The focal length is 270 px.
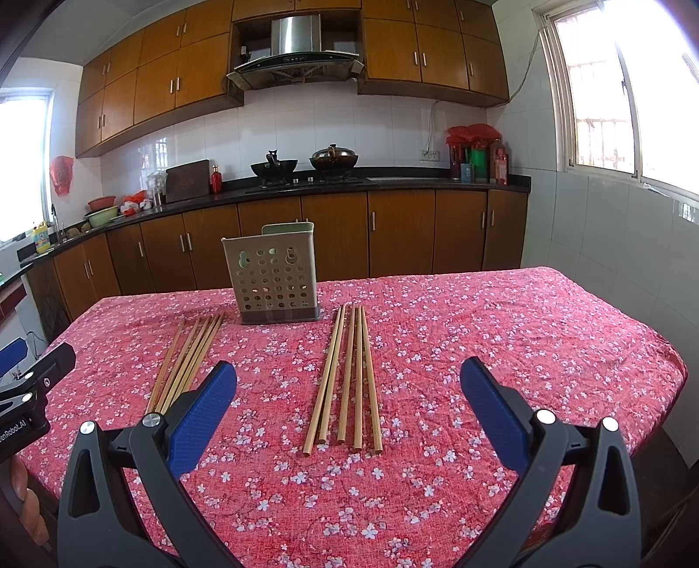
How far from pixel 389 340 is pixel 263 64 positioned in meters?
1.760

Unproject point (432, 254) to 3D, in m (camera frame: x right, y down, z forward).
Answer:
(0.536, -0.186, 1.664)

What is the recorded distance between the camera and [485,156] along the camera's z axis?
67.03 inches

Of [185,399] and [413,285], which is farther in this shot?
[413,285]

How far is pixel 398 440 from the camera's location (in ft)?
0.706

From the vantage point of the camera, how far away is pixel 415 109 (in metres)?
1.776

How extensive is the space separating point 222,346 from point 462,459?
336 mm

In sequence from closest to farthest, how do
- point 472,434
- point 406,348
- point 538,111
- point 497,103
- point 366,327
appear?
point 472,434 → point 406,348 → point 366,327 → point 538,111 → point 497,103

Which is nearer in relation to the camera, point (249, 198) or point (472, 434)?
point (472, 434)

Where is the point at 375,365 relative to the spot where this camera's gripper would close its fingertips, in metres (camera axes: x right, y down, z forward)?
(0.031, 0.062, 0.186)

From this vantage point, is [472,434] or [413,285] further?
[413,285]

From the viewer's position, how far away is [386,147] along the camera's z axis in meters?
1.889

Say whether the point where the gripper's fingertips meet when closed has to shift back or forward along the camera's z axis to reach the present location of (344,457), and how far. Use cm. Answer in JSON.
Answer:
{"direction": "forward", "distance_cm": 7.2}

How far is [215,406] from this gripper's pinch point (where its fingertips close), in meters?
0.068

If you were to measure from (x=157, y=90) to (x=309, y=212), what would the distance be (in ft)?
5.086

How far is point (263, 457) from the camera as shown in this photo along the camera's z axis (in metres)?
0.197

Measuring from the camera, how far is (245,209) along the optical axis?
144.4 centimetres

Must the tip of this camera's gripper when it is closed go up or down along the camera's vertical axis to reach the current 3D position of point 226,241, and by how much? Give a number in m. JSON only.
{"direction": "up", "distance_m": 0.096}

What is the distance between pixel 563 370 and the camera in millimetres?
255

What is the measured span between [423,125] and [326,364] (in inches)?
84.08

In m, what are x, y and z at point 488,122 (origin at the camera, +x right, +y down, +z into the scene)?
(1.209, -1.405, 1.804)

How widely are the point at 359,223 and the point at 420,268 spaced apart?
19.59 inches

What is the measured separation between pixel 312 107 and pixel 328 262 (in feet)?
4.010

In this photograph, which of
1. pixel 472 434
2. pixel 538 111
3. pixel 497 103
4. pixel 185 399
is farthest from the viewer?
pixel 497 103

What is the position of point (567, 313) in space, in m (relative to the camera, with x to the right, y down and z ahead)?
(0.408, 0.055, 0.380)

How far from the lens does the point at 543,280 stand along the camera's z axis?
0.526m

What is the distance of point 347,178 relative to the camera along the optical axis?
1721 mm
